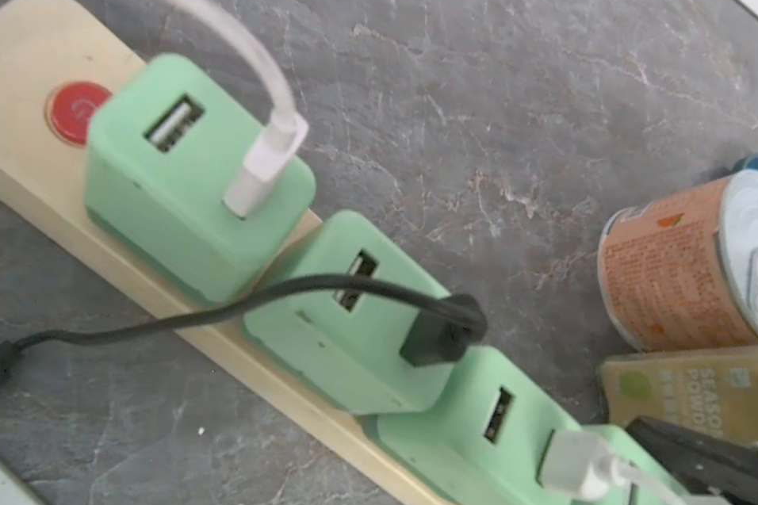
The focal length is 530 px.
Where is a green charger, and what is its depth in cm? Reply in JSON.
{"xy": [173, 135], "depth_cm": 10.4}
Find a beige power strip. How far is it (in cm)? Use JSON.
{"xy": [40, 43], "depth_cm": 13.5}
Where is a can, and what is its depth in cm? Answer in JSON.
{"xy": [706, 258], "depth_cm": 21.9}
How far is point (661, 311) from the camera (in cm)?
23.9
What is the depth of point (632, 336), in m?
0.258
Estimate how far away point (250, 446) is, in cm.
16.9
